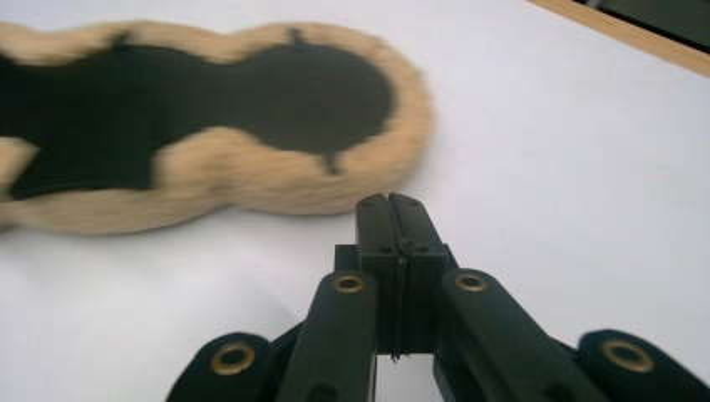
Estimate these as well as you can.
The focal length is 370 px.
The spot at pixel x=193, y=221 vs the spot at pixel x=290, y=54: is the first one farther from the camera? Answer: no
The spot at pixel x=185, y=262 vs the spot at pixel x=583, y=191: is the first one farther from the camera? Answer: no
Checking: how far is the spot at pixel x=138, y=220 from my camera right now? A rough figure will do. Answer: approximately 6 inches
